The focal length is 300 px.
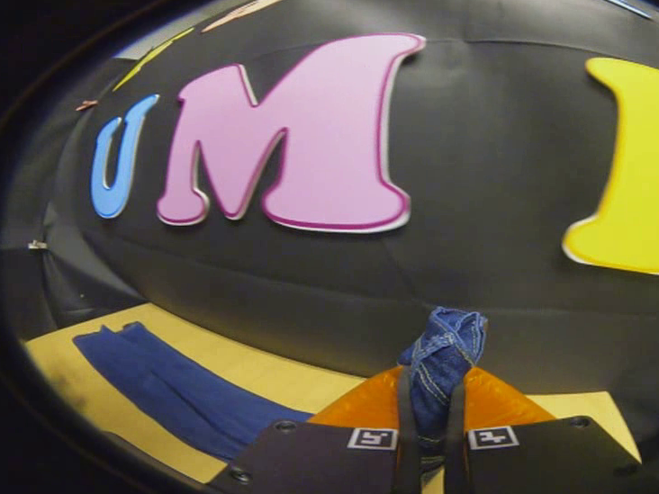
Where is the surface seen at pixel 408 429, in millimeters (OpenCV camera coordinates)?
(19, 66, 71)

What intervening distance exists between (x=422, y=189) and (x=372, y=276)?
0.155 m

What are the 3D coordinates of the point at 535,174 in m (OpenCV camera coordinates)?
(0.211, -0.093, 0.238)

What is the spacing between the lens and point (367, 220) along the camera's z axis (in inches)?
13.86

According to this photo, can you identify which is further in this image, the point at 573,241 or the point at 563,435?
the point at 573,241

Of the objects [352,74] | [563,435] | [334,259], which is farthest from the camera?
[334,259]

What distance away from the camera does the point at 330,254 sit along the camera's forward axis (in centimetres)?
40.9

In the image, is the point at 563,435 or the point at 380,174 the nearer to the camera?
the point at 563,435

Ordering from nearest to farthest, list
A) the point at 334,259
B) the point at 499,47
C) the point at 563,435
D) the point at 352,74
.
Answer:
1. the point at 563,435
2. the point at 499,47
3. the point at 352,74
4. the point at 334,259

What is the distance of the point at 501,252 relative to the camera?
0.295 m

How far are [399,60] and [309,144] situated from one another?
0.524ft

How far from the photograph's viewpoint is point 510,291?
0.309 meters

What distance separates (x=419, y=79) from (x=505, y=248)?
24.9 cm

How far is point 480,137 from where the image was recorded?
9.95 inches

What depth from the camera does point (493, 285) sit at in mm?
317

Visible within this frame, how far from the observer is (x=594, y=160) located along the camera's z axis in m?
0.193

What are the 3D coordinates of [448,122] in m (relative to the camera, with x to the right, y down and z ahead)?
(0.117, -0.154, 0.263)

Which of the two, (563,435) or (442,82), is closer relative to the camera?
(563,435)

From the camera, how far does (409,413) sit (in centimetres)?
8.1

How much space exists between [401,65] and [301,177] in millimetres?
202

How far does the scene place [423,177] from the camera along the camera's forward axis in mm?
304

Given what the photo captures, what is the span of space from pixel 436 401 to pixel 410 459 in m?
0.043

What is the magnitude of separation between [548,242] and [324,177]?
291mm
